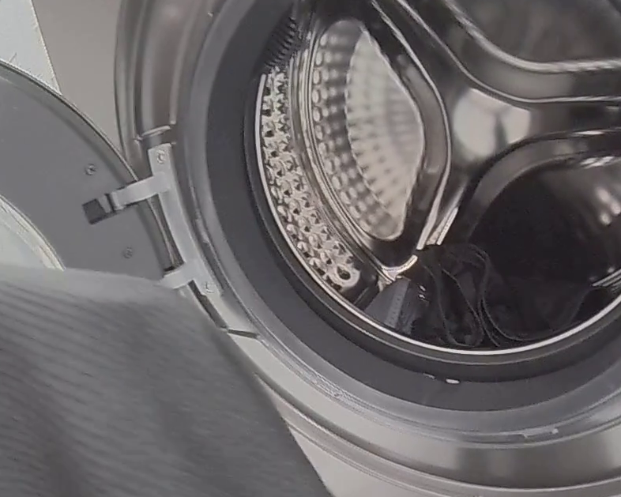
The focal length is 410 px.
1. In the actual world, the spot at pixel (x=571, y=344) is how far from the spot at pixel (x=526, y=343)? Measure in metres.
About 0.044 metres
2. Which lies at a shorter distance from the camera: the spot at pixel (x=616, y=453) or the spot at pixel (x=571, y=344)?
The spot at pixel (x=616, y=453)
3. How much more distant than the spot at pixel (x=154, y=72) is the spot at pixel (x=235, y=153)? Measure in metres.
About 0.040 metres
